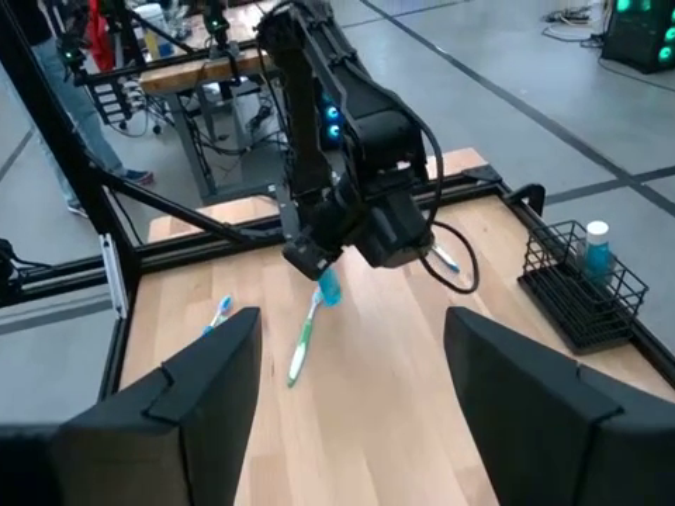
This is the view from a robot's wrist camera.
Q: I need the actual distance from point (10,298) to the caddy near (584,286), not the on-screen one. I need it in inches. Number only.
A: 39.1
Q: does the camera sit more than 11 inches from the caddy near (584,286)
Answer yes or no.
A: yes
Q: Find the distance between point (116,232) and the camera. I need it in inches. Number only.
A: 31.4
Q: When you look at this picture and think about how far things are from the camera, which would you say is nearer, point (364,93) or point (27,458)?
A: point (27,458)
Q: From where this photo was taken, how far away is point (10,298) (inches)? Number only.
A: 32.9
Q: What's the depth to point (2,225) (inches)? Number only.
A: 105.6
Q: Please tell me the depth of point (502,368) as seen from the camera. I need it in inches. Number only.
A: 3.2
